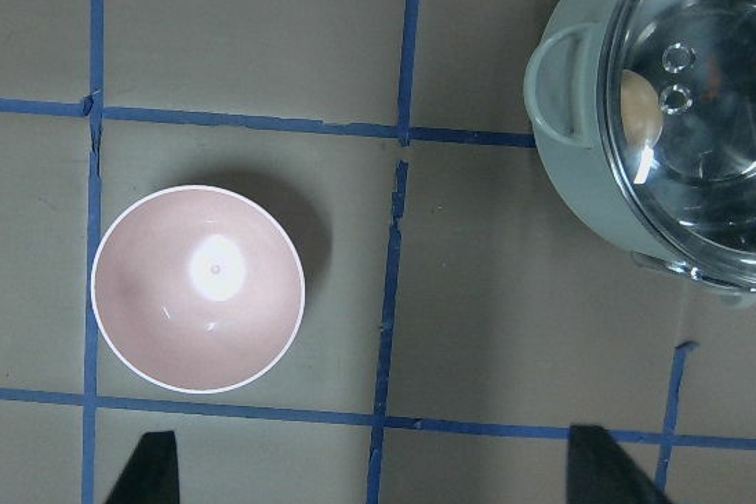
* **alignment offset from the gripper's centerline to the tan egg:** right by 19.4 cm / up by 9.7 cm
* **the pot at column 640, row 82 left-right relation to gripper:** right
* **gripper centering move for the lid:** right by 23.5 cm / up by 13.2 cm
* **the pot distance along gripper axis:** 27.2 cm
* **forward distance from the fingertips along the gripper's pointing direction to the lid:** 30.1 cm
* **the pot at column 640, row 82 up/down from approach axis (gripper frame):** up by 11.5 cm
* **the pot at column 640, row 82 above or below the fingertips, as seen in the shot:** above
